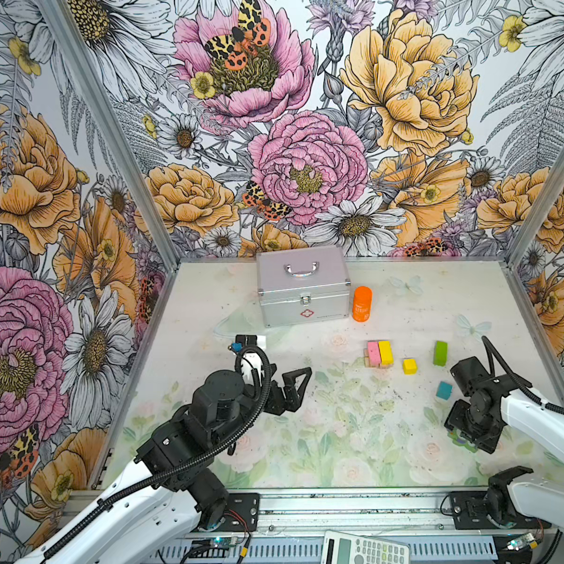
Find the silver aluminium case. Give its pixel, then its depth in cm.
(301, 285), 98.0 cm
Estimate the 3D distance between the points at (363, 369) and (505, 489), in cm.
42.3
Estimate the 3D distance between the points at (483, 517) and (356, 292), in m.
0.596
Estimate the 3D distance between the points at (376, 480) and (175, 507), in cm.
41.8
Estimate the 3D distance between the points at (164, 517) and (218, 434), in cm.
20.0
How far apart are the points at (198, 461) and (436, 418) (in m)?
0.611
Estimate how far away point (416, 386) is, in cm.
94.6
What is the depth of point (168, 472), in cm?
48.9
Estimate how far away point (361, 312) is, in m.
1.037
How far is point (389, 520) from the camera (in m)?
0.749
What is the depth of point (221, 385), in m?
0.525
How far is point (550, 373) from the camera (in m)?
0.984
